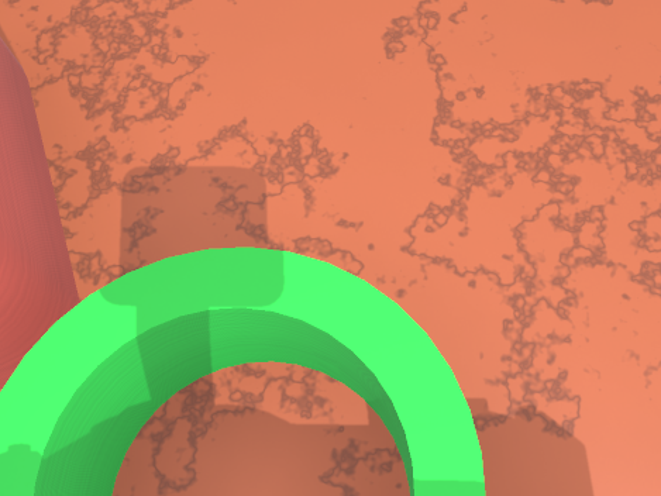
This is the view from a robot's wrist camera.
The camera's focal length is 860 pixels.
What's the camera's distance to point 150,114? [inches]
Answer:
10.3 in.
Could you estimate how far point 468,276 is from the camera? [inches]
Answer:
9.2 in.
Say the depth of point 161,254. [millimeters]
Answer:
244 mm.
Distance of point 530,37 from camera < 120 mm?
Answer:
Nope.
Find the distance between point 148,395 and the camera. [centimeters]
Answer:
21.6 cm.
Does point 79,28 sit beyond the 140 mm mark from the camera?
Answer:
Yep.
